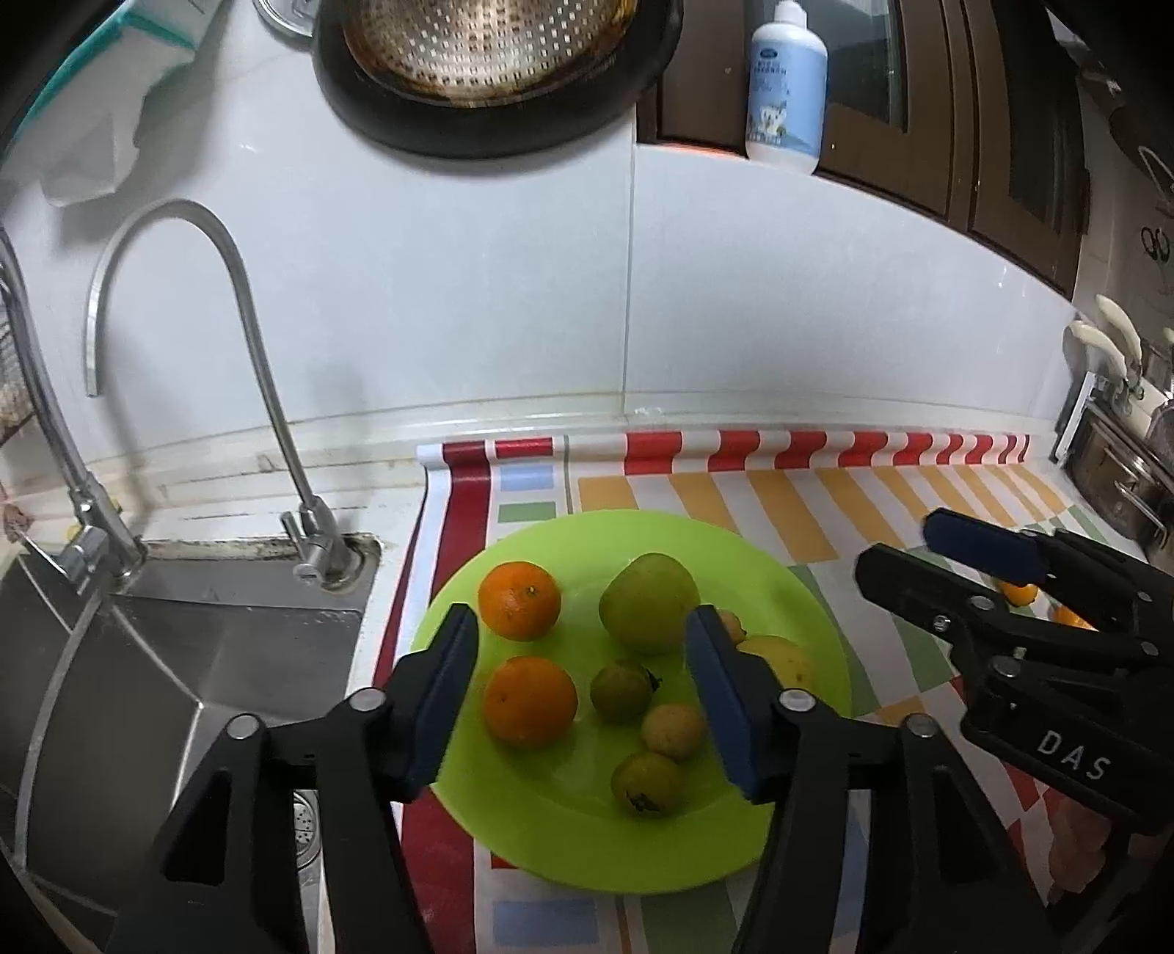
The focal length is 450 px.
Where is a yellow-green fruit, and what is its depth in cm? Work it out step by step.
Location: (646, 604)
Edges: (627, 648), (672, 559)
Size in the image = √((672 − 627)² + (648 − 559)²) = 100 px
Real size ≈ 4.8 cm
Depth = focal length × real size ÷ size in the image = 450 × 4.8 ÷ 100 = 21.6 cm
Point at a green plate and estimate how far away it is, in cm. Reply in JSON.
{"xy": [544, 809], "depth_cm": 15.3}
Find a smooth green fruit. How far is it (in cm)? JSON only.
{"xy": [646, 783], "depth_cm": 14.8}
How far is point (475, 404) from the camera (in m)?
0.330
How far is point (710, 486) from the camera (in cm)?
34.6
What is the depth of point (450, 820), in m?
0.154
